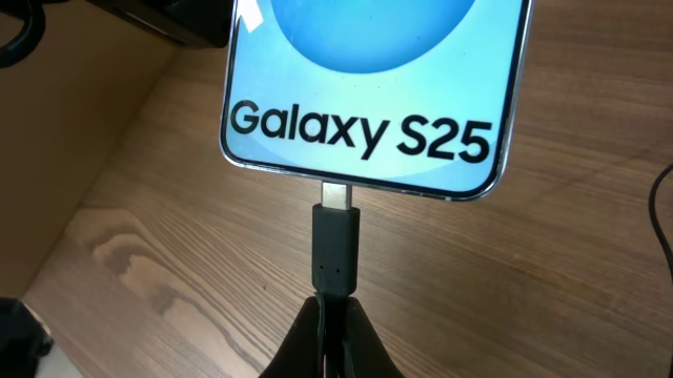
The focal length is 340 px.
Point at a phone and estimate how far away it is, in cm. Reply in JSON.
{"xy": [372, 82], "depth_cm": 8.0}
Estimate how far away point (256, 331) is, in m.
0.442
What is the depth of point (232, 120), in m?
0.092
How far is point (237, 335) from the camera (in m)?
0.451
